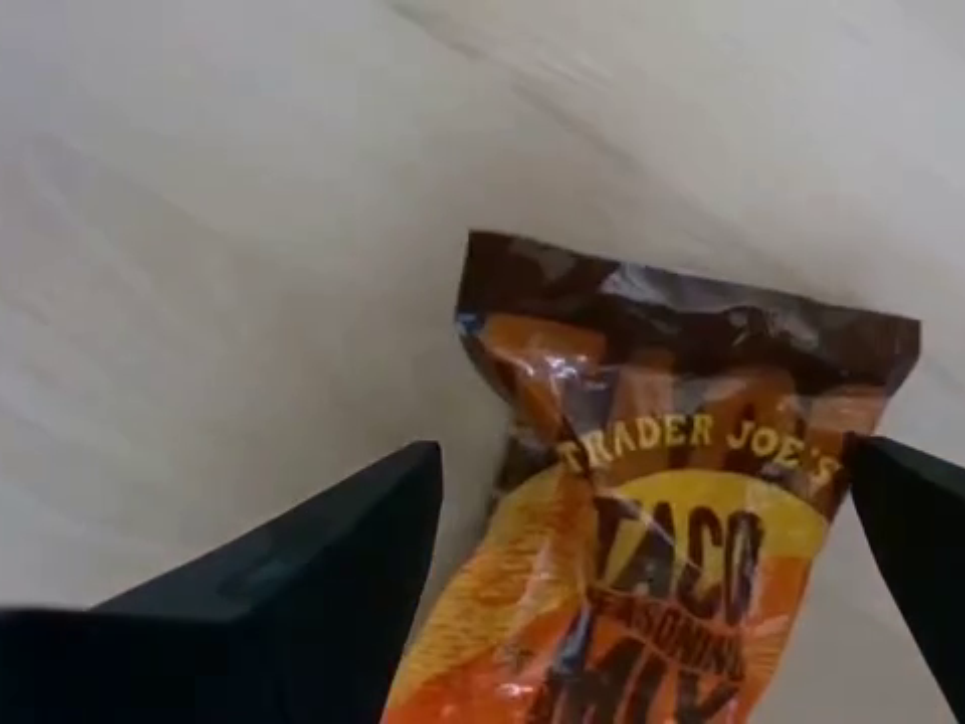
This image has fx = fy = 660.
Estimate the sideways and vertical offset of the packet from the gripper's line of sight. Answer in a sentence.
Before approaching the packet, the arm must first move 0.3 inches to the right and 0.7 inches up.
